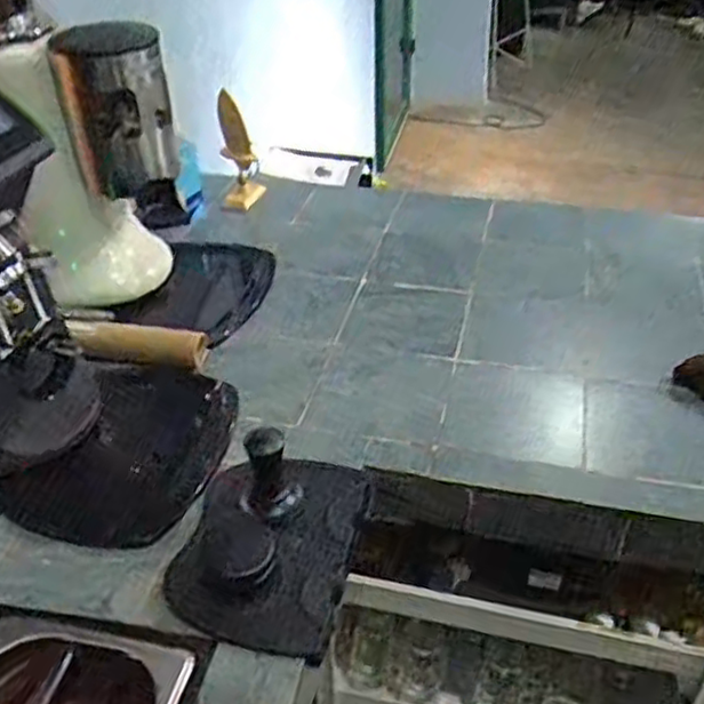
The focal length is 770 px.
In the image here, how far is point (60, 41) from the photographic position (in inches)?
32.90

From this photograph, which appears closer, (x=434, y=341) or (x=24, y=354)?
(x=24, y=354)

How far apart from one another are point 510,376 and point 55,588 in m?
0.523

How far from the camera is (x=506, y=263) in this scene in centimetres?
120.1

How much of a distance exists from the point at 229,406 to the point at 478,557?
358 millimetres

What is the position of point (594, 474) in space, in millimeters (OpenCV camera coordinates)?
(239, 121, 755)

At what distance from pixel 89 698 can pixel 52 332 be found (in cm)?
32.8

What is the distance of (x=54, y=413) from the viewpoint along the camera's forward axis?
76.5 centimetres

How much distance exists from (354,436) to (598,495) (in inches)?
9.90

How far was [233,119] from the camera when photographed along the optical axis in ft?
3.797

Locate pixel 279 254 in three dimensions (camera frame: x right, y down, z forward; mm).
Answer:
(-108, -145, 1138)

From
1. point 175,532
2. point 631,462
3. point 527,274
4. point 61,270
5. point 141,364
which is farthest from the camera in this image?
point 527,274

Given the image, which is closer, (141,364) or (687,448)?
(687,448)

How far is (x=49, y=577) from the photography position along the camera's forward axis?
67.8 centimetres

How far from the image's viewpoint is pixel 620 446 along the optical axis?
30.92 inches

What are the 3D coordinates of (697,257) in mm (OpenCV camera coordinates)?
(481, -131, 1068)

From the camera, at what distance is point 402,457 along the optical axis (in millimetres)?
789

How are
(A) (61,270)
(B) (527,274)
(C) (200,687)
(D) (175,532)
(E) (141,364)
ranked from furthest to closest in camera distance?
(B) (527,274)
(A) (61,270)
(E) (141,364)
(D) (175,532)
(C) (200,687)

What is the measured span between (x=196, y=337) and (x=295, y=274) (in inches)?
8.76

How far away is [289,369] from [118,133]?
1.131ft

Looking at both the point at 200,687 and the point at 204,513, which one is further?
the point at 204,513

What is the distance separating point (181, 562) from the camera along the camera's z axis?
0.673 meters

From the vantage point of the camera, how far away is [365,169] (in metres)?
2.164
